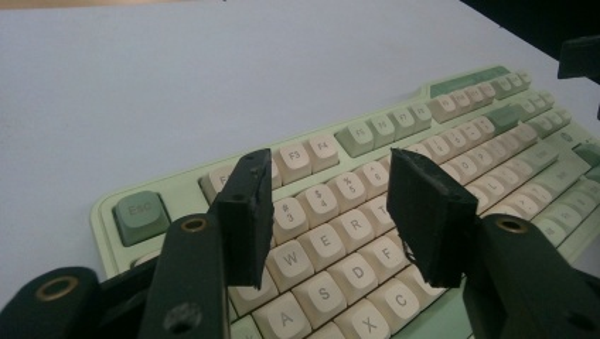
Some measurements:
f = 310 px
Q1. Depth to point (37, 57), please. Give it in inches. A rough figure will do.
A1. The z-distance from the camera to point (37, 57) is 9 inches.

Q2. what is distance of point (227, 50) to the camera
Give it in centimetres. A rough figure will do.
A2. Measured from the camera, point (227, 50) is 28 centimetres away.

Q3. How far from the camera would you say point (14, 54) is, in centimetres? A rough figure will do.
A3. From the viewpoint of this photo, point (14, 54) is 22 centimetres away.

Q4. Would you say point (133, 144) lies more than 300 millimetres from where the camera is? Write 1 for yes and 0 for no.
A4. 0

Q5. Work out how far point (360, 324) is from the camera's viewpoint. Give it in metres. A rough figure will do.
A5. Point (360, 324) is at a depth of 0.12 metres.

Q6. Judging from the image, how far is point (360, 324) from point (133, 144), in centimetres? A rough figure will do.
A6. The estimated distance from point (133, 144) to point (360, 324) is 16 centimetres.

